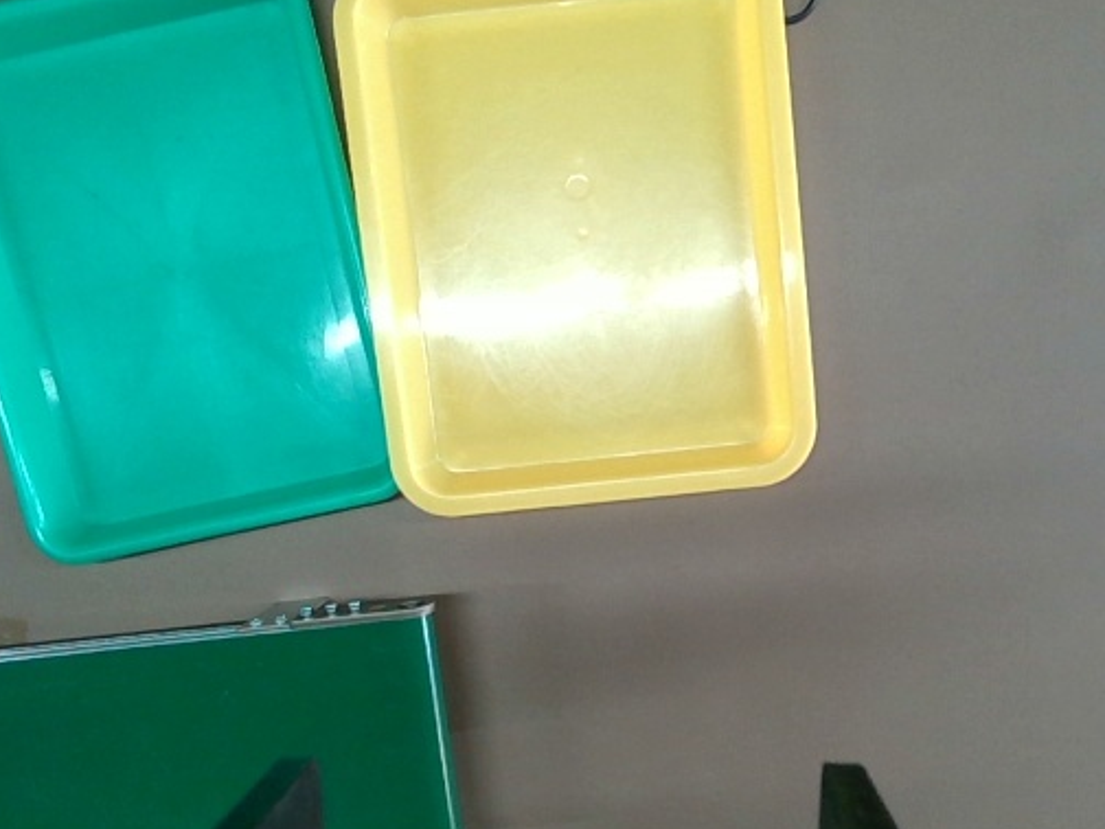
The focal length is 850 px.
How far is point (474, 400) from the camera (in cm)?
54.8
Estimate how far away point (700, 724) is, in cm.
57.3
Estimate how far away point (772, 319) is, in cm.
53.2
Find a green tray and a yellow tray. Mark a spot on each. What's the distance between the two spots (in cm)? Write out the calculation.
Green tray: at (141, 196), depth ~ 53.4 cm
Yellow tray: at (571, 110), depth ~ 52.7 cm
Offset in the image plane ~ 27.8 cm
Depth offset = 53.4 - 52.7 = 0.7 cm
Straight-line distance = sqrt(offset in the image plane**2 + depth offset**2) = sqrt(27.8**2 + 0.7**2) = 27.8 cm
